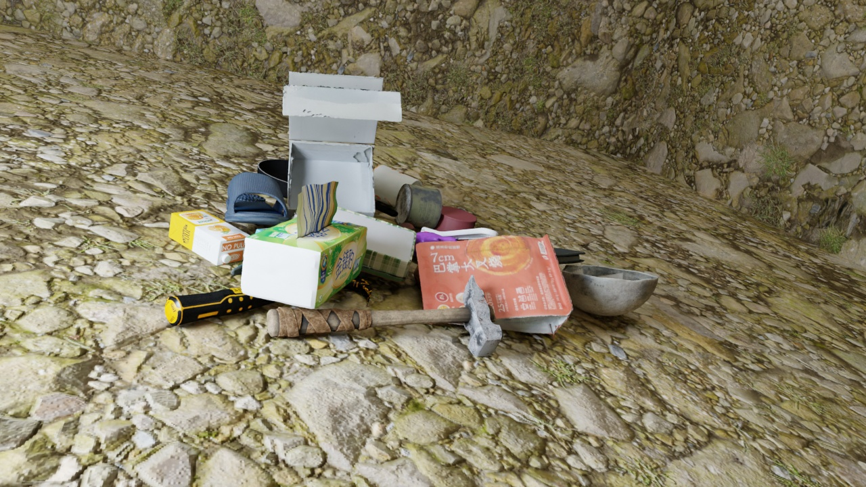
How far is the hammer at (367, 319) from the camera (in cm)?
83.5
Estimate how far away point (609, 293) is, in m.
1.080
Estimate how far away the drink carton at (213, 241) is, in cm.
96.0
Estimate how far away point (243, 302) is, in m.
0.832
